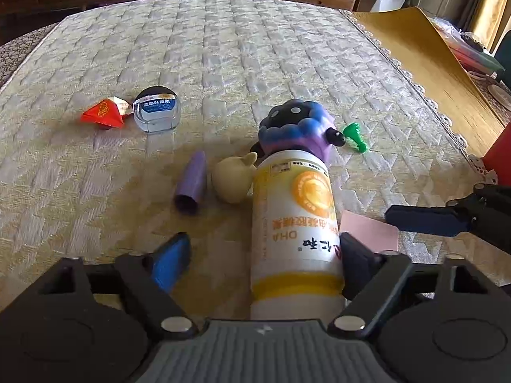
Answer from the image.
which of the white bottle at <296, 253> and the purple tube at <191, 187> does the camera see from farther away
The purple tube.
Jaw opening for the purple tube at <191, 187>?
1.5 cm.
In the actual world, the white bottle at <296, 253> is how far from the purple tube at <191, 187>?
7.4 cm.
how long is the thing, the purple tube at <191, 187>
3.9 cm.
